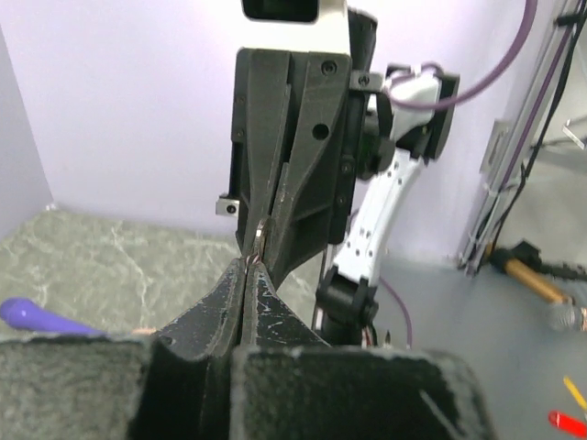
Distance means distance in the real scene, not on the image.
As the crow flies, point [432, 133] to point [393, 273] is 14.3 inches.
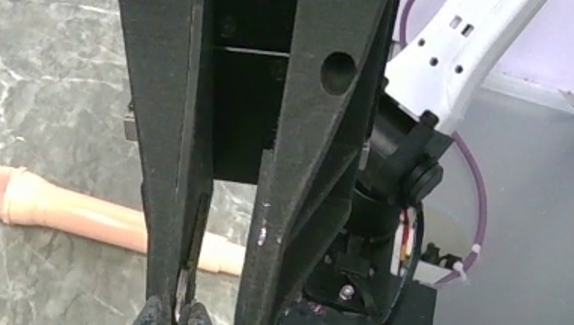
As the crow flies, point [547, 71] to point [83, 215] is 22.3 inches.
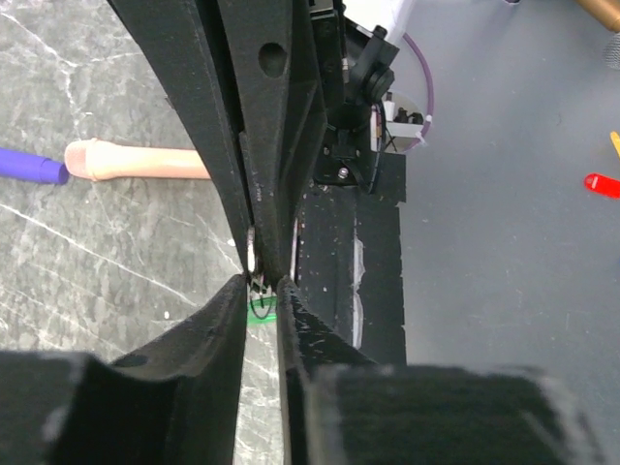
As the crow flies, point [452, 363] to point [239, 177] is 15.1 inches.
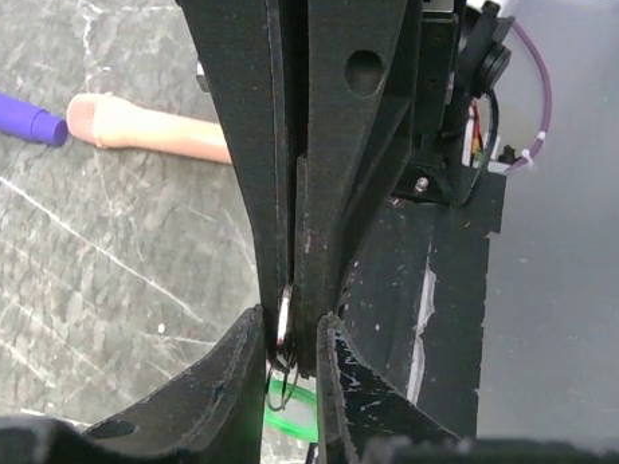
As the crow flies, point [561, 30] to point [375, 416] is 27.1 inches.
